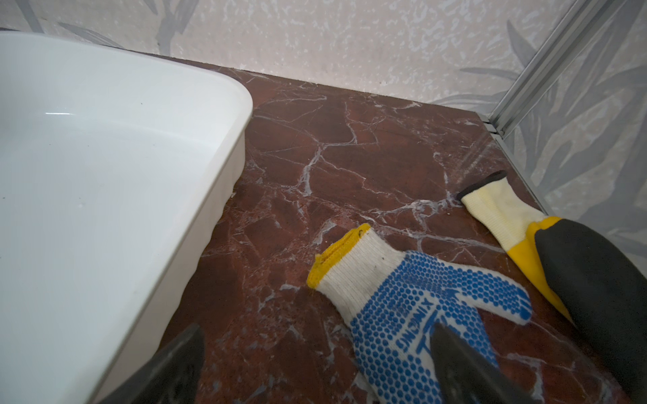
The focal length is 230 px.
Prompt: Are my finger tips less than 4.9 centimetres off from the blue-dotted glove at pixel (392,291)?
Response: No.

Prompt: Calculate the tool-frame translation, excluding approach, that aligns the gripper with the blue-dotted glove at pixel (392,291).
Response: Right: 5.5 centimetres, down: 4.2 centimetres.

